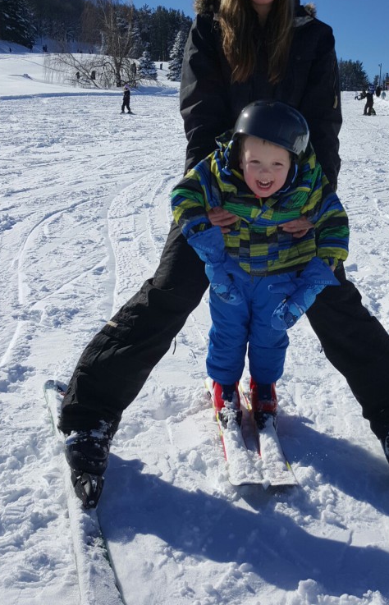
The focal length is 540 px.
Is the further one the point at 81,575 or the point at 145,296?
the point at 145,296

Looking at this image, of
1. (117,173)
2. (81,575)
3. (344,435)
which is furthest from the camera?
(117,173)

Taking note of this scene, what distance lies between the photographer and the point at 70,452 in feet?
6.77

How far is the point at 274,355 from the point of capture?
8.03 feet

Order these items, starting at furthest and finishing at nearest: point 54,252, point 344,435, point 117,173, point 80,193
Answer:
point 117,173 > point 80,193 > point 54,252 > point 344,435

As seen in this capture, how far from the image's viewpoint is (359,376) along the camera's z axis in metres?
2.18

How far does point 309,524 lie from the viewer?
6.42 feet

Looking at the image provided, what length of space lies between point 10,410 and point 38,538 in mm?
839

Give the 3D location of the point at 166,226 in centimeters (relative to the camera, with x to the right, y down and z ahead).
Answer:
(-31, -83, 590)

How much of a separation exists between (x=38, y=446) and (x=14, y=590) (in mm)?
710

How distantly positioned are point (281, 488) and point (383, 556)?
44 cm

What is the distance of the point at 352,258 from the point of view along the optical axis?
4.78 meters

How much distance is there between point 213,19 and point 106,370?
4.83ft

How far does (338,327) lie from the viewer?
2.16 meters

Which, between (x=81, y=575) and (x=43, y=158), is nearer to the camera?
(x=81, y=575)

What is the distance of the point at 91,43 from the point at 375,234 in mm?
40664

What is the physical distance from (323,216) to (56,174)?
23.0 ft

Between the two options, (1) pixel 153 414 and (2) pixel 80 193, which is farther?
(2) pixel 80 193

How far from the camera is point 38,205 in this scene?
649cm

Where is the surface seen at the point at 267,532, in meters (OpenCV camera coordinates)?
(0.26, 0.83, 1.92)

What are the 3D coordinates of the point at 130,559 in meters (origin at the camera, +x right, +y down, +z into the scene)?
(-0.21, 0.86, 1.82)

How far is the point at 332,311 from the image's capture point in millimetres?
2146

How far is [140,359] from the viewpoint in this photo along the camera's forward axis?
2.15 metres
